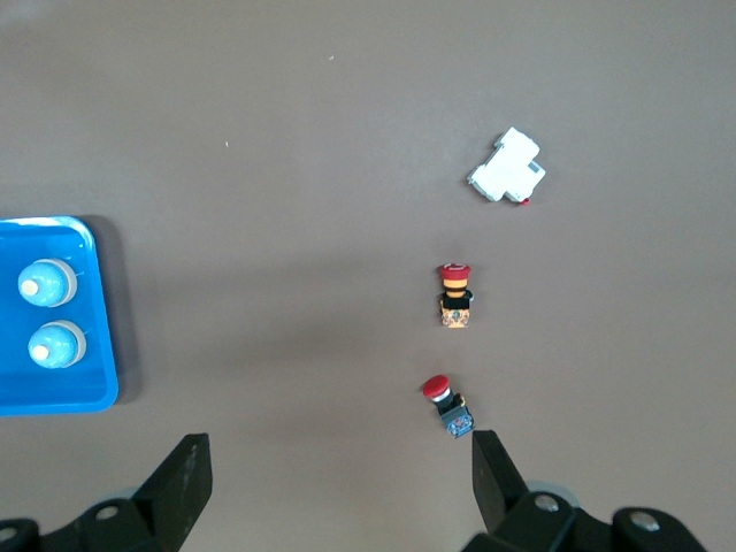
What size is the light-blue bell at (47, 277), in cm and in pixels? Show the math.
Real span ≈ 6.1 cm
Edge pixels: (47, 259), (47, 306)
Apparent span = 306 − 259 = 47 px
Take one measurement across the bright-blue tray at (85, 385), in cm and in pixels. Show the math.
Real span ≈ 26.5 cm
Edge pixels: (51, 218), (59, 412)
Apparent span = √((59 − 51)² + (412 − 218)²) = 194 px
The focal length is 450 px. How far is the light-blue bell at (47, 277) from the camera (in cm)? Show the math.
Distance from the camera = focal length × real span ÷ apparent span = 450 × 6.1 ÷ 47 = 58.4 cm
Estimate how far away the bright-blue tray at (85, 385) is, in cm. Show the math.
Distance from the camera = focal length × real span ÷ apparent span = 450 × 26.5 ÷ 194 = 61.5 cm
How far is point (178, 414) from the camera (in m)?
0.627
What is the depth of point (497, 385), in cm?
60.1
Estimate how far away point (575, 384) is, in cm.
59.6
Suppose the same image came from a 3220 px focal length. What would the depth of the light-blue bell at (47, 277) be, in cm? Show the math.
Distance from the camera = focal length × real span ÷ apparent span = 3220 × 6.1 ÷ 47 = 417.9 cm
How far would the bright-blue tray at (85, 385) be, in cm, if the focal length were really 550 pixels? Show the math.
Distance from the camera = focal length × real span ÷ apparent span = 550 × 26.5 ÷ 194 = 75.1 cm
